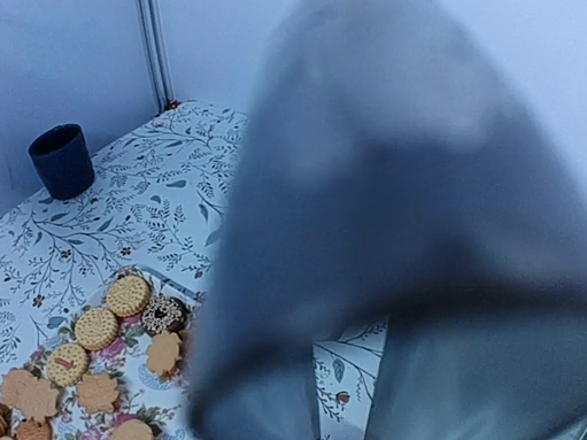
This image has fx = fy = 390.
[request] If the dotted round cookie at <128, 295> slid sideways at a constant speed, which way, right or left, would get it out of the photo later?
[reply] right
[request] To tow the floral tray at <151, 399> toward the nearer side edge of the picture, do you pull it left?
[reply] yes
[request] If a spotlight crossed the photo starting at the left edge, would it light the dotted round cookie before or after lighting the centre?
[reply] before
